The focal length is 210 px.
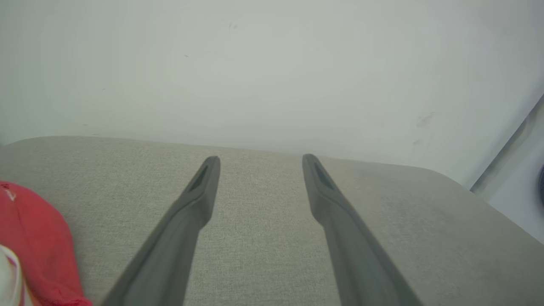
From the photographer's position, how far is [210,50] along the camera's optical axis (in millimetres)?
529

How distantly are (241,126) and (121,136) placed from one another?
349mm

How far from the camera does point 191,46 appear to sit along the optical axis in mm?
518

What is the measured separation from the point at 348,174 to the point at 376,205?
10.4cm

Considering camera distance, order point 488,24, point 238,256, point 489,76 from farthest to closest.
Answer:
point 489,76
point 488,24
point 238,256

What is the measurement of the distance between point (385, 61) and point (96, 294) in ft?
2.561

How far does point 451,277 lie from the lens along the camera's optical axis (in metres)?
0.274

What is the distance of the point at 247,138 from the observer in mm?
664

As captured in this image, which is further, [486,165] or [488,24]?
[486,165]

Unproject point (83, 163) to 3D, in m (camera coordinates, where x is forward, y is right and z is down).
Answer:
(0.327, -0.302, 0.028)

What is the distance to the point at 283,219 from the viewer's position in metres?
0.302

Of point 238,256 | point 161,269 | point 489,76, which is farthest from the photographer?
point 489,76

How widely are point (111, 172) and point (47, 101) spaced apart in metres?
0.425

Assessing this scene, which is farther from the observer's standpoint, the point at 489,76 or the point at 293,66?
the point at 489,76

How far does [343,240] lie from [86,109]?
72.0 centimetres

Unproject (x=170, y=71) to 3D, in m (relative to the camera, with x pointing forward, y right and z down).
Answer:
(0.537, -0.258, -0.196)

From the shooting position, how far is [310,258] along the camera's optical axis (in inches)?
10.11

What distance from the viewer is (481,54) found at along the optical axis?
66.3 centimetres

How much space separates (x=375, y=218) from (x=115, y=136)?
69.0 centimetres

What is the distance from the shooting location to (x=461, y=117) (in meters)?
0.774

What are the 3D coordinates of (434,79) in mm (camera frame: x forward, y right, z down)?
(678, 558, -227)

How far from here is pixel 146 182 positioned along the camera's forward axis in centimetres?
31.3

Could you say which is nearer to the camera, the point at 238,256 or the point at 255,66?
the point at 238,256
